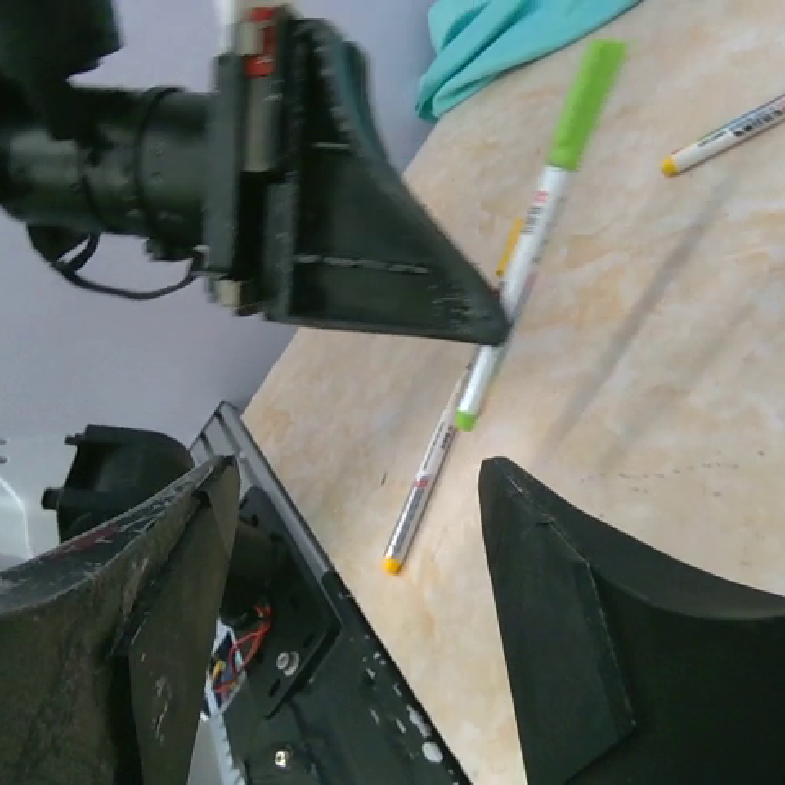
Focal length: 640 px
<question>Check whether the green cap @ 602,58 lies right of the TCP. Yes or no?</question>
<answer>Yes</answer>
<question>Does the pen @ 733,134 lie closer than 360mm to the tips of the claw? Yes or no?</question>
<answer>Yes</answer>
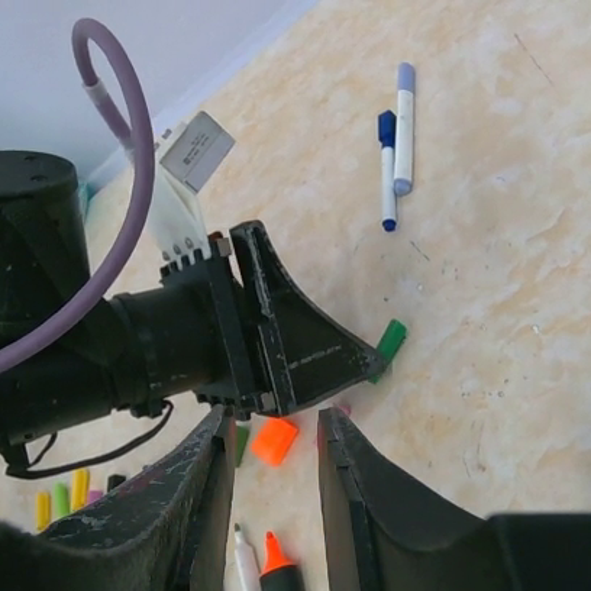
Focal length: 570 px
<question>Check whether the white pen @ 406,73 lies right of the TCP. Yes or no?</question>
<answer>Yes</answer>
